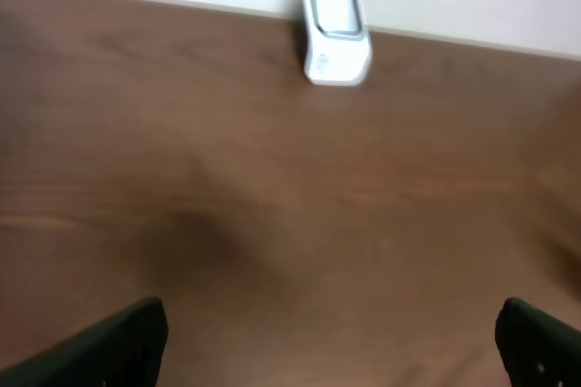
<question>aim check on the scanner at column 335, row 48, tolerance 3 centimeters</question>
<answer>No.</answer>
